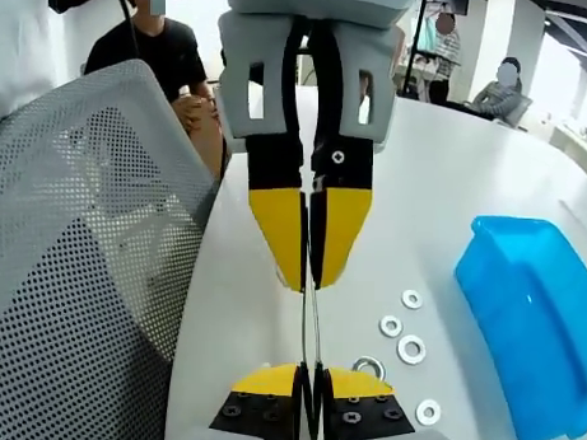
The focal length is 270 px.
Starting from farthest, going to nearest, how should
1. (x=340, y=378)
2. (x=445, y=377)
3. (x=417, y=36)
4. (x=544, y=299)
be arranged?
(x=417, y=36), (x=544, y=299), (x=445, y=377), (x=340, y=378)

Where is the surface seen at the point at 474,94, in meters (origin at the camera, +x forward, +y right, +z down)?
(3.215, 2.769, -2.084)

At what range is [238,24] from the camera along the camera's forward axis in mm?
92

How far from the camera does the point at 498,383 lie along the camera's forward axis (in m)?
0.111

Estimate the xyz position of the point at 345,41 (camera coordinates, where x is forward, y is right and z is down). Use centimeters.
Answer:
(9.9, 2.1, -8.0)

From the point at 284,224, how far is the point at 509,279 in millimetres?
137

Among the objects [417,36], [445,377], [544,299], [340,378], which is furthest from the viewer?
[417,36]

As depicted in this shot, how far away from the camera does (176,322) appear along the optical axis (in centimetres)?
17.8

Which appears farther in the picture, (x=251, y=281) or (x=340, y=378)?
(x=251, y=281)

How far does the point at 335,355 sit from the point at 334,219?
0.082 metres

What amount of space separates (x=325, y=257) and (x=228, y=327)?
0.266 ft

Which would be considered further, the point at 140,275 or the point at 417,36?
the point at 417,36

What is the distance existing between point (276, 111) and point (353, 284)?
0.415 ft

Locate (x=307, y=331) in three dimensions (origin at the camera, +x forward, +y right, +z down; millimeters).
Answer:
(150, 8, 66)

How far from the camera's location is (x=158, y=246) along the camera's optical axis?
0.194m

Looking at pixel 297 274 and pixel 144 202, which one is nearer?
pixel 297 274

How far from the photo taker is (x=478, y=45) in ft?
9.234

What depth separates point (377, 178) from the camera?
0.291 metres

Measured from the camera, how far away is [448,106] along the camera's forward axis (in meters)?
2.035

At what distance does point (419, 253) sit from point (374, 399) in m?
0.157

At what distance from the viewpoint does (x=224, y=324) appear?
0.496 feet

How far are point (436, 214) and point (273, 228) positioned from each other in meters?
0.207

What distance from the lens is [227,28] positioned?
0.301 feet
